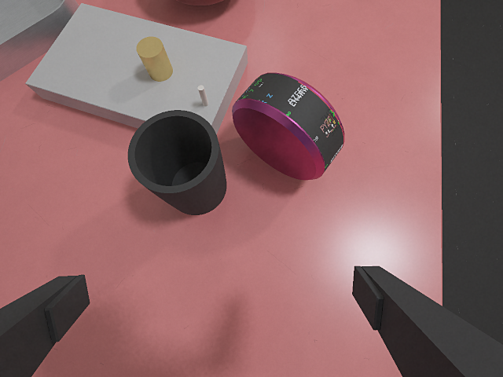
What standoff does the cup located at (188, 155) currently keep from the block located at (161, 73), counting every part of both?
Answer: 0.008 m.
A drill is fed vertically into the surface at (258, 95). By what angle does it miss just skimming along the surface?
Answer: 62 deg.
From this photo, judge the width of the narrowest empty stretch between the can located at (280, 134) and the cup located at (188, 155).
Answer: 0.024 m.
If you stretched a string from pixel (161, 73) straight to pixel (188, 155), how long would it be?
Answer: 0.079 m.
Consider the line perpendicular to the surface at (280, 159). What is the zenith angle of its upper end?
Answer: 90 deg.
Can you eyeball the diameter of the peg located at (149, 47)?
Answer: 0.022 m.
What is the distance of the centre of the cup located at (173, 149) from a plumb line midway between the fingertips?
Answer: 0.092 m.
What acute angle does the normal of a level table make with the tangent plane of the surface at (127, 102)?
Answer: 90 deg.
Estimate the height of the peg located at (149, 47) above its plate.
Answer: 0.030 m.
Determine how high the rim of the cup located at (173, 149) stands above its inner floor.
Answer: 0.071 m.
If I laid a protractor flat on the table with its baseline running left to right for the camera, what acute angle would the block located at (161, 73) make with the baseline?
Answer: 20 deg.
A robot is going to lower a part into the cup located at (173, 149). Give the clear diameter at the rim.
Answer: 0.050 m.
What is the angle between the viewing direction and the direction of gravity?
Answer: 18 deg.
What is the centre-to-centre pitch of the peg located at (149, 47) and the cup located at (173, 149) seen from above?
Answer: 0.111 m.
